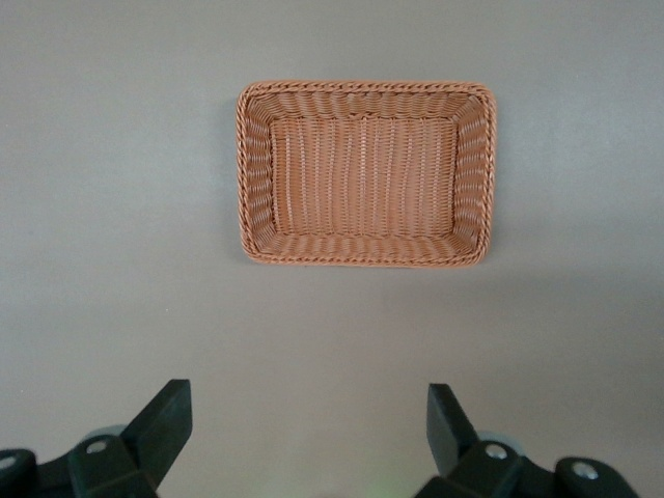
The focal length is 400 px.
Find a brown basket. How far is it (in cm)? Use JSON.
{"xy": [365, 88], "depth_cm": 53.0}
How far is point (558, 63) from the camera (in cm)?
56.9
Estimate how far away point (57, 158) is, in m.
0.62
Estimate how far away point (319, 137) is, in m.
0.59
